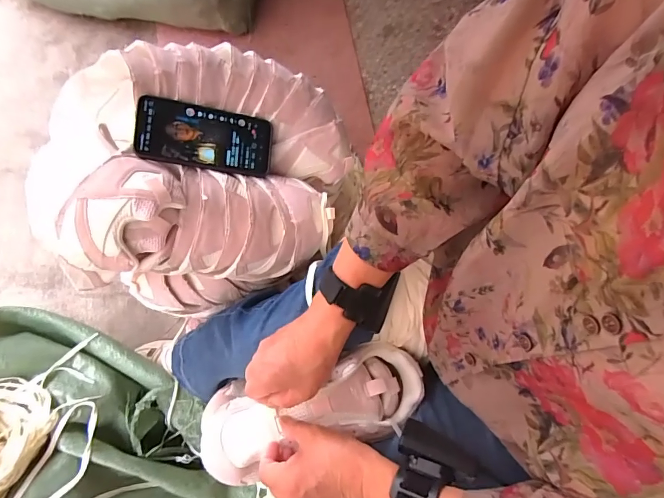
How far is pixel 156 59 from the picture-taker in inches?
19.72

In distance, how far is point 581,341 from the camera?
0.798 ft

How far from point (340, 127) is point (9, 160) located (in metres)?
0.874

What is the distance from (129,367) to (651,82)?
768 mm

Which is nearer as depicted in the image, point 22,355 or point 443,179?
point 443,179

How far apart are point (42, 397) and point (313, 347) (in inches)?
20.88

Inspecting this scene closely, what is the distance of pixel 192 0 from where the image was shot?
3.036ft

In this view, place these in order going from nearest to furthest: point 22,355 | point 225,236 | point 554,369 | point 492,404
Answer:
1. point 554,369
2. point 492,404
3. point 225,236
4. point 22,355

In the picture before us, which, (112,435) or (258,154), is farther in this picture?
(112,435)

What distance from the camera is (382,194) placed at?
0.321m

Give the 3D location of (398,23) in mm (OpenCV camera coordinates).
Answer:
(186, -635, 1105)

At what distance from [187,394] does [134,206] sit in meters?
0.407

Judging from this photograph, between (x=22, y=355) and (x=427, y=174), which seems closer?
(x=427, y=174)

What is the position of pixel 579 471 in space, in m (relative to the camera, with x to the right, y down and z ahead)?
(0.161, 0.145, 0.256)

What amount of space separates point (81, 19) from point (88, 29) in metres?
0.026

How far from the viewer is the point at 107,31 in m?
1.038

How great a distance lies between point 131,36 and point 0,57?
0.326 m

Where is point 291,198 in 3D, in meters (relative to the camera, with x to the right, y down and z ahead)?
(-0.054, -0.066, 0.517)

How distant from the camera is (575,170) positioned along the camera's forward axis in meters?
0.212

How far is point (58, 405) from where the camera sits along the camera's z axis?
0.616 metres

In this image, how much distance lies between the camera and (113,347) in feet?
2.247

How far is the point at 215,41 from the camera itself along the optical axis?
104.1cm

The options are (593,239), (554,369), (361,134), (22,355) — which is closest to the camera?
(593,239)
